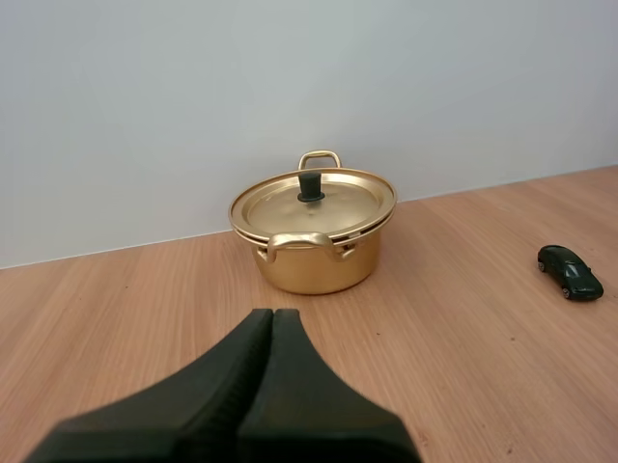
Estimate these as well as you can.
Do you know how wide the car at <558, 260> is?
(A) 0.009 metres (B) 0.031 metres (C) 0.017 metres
B
